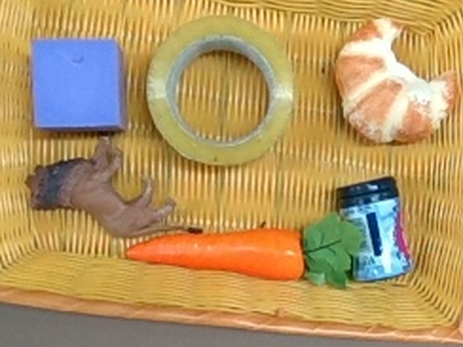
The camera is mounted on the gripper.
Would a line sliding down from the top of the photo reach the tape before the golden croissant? yes
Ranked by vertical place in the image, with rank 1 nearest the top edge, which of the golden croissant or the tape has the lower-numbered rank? the tape
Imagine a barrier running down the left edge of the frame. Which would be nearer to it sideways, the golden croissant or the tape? the tape
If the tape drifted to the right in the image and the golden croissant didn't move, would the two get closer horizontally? yes
